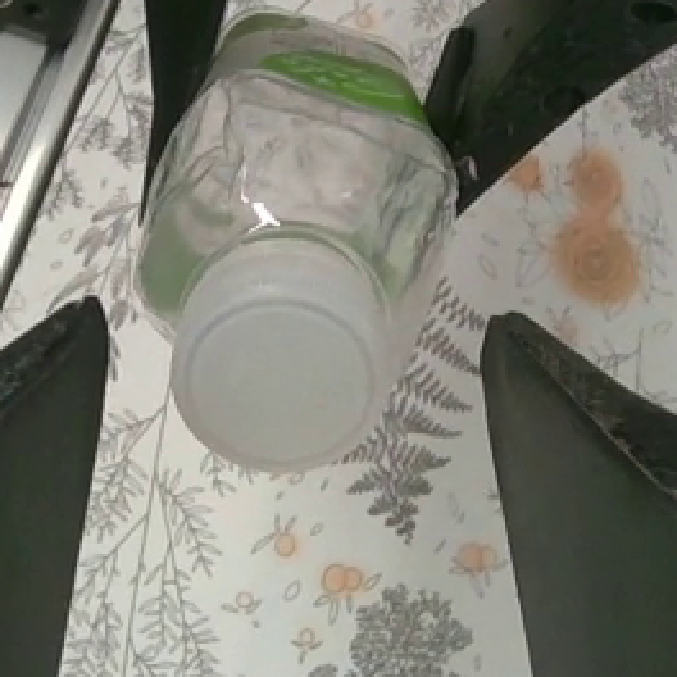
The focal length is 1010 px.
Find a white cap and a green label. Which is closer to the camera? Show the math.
White cap: at (280, 380), depth ≈ 14.7 cm
Green label: at (342, 78), depth ≈ 20.7 cm
Comparison: 14.7 < 20.7
Closer to the camera: white cap
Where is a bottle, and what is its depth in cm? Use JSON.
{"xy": [296, 232], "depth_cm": 16.5}
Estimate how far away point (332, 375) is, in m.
0.147
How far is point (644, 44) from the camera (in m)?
0.174
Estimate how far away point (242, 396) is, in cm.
14.8
